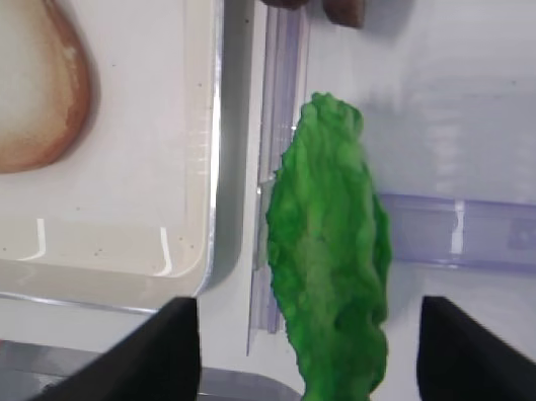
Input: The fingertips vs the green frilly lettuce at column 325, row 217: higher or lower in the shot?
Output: Lower
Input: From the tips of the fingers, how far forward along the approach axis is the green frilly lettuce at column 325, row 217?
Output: Roughly 43 mm
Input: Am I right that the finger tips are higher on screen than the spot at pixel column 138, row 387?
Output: Yes
